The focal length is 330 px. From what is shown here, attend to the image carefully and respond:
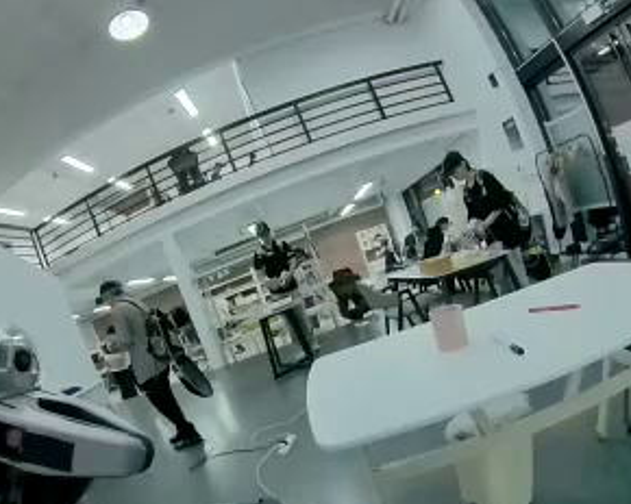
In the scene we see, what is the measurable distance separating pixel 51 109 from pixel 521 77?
23.517 feet

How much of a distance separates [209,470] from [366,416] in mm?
1876

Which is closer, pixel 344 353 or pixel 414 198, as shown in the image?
pixel 344 353

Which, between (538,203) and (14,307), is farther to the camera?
(538,203)

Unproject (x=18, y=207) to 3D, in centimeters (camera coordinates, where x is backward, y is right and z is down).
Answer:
(-494.8, -552.0, -120.7)

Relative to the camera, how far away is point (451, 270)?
7.428 feet

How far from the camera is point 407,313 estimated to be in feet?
9.222

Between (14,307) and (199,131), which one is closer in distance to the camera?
(14,307)

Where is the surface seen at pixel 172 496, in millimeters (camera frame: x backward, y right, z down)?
(-1589, -895, 1543)

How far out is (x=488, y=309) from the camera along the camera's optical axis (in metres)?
1.071

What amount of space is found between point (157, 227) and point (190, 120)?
2.288m

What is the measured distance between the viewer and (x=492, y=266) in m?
2.313

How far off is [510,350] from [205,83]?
639.3 centimetres

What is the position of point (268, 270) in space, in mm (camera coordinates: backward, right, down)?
(-3934, -554, 210)

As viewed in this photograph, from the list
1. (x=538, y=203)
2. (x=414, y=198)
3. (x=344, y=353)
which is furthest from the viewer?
(x=414, y=198)

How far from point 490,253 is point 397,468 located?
2.026 meters

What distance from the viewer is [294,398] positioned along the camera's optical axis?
9.071ft

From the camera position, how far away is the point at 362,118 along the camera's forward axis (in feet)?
18.086

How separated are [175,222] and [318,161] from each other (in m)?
2.425

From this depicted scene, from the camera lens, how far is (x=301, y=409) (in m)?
2.492

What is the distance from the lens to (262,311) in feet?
11.498

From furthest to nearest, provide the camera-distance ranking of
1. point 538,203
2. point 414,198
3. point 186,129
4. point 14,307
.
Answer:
1. point 414,198
2. point 186,129
3. point 538,203
4. point 14,307

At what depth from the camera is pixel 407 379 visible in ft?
2.379
